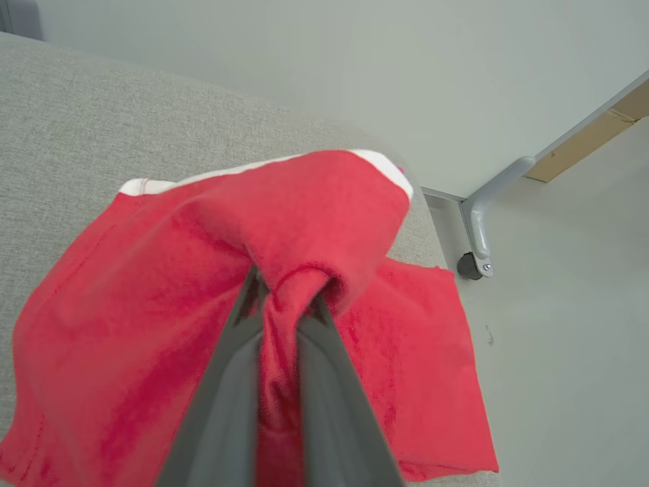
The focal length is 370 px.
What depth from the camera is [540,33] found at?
23.98 inches

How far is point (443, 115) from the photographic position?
730 mm

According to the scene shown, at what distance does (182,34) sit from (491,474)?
630mm

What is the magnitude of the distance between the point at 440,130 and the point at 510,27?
8.08 inches

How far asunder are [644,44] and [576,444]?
72.0cm

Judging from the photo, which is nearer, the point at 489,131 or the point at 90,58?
the point at 90,58

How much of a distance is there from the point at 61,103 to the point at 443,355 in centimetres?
33.2

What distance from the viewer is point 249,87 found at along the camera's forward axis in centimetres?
61.5

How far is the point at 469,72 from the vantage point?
2.147 ft

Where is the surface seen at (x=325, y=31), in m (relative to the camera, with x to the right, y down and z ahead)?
(0.001, -0.321, 0.556)

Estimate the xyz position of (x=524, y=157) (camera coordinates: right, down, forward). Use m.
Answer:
(0.427, -0.187, 0.859)

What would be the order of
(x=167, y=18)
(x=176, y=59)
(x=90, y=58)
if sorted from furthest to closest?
(x=176, y=59) → (x=167, y=18) → (x=90, y=58)

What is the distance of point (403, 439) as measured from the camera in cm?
22.6

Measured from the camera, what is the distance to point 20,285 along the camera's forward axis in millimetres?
173

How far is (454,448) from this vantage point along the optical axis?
0.248 meters

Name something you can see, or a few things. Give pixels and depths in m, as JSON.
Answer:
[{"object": "castered metal leg", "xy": [478, 228], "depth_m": 0.889}]

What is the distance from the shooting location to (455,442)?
0.250m

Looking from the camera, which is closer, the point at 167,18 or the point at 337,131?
the point at 337,131
